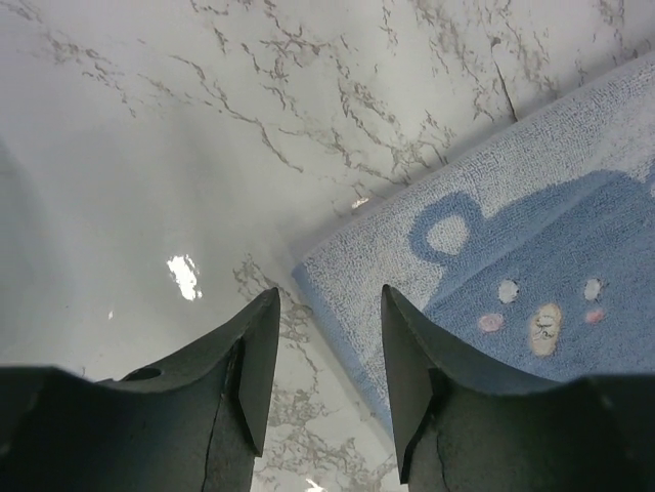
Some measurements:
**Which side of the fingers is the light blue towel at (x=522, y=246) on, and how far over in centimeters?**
10.5 centimeters to the right.

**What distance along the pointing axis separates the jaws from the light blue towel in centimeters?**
Approx. 5.9 centimeters.

